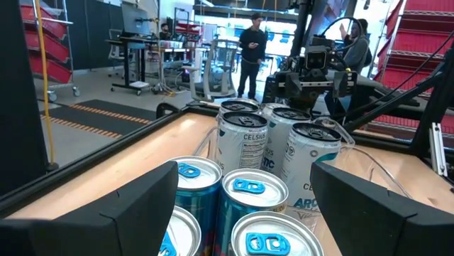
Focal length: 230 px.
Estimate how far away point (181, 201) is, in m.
0.173
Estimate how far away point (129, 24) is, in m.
4.304
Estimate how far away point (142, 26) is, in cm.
445.7
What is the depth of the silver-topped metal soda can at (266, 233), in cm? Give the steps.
Real size ~ 5.0 cm
Opposite edges: (232, 233), (312, 233)
Apparent size = 312 - 232 = 80 px
Depth = focal length * real size / apparent size = 230 * 5.0 / 80 = 14.4 cm
